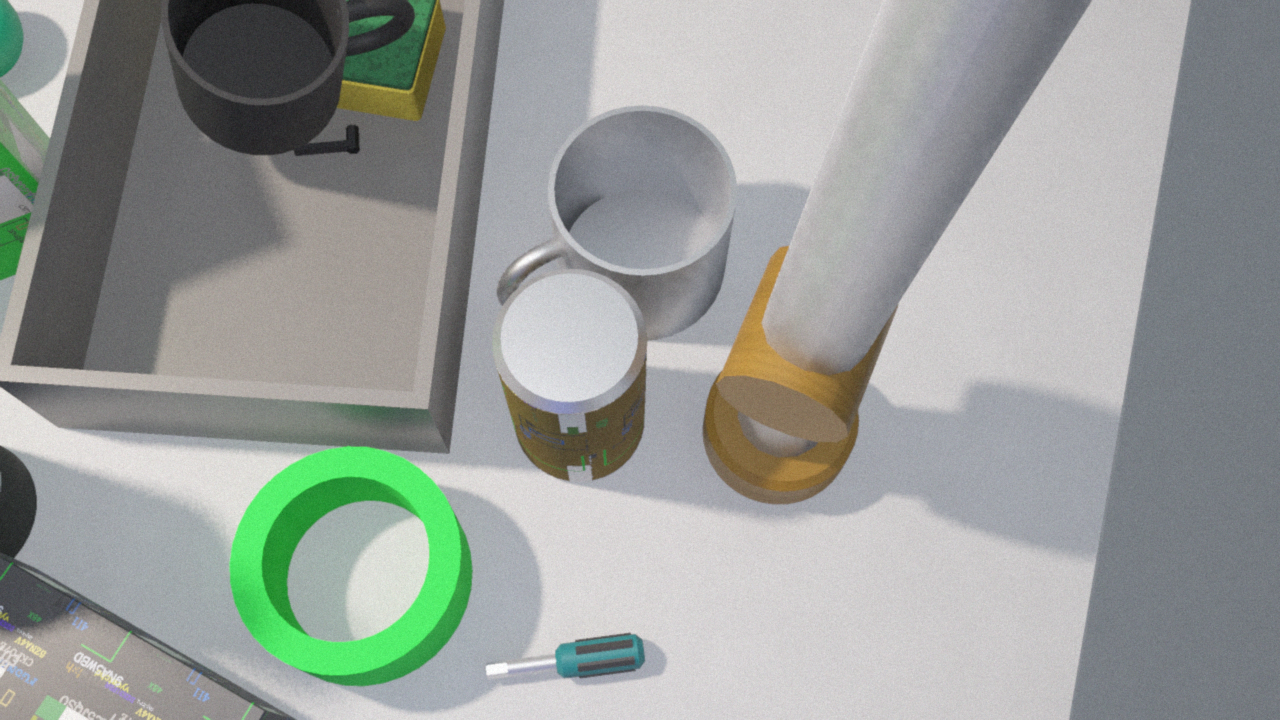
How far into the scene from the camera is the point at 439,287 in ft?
2.009

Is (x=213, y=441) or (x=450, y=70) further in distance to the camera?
(x=450, y=70)

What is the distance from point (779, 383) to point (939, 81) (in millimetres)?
213

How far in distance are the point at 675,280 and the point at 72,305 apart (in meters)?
0.304

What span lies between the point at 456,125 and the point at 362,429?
0.508 ft

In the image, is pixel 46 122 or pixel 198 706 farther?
pixel 46 122

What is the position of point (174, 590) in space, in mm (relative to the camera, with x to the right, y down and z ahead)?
(-227, 112, 639)

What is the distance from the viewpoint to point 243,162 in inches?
28.13

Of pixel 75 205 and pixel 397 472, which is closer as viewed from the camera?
pixel 397 472

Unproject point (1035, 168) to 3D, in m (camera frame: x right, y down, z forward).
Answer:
(0.217, -0.105, 0.720)

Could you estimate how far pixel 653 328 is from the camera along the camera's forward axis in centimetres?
66.8

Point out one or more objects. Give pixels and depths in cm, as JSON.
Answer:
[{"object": "screwdriver", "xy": [578, 659], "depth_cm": 61.2}, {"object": "can", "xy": [573, 372], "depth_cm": 54.9}]

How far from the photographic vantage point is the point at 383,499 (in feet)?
2.126

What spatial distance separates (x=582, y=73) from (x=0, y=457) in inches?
14.21

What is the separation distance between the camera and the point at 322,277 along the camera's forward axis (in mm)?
692

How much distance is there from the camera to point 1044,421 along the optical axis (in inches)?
26.41

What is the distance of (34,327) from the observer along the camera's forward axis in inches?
24.36

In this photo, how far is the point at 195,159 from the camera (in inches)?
28.15
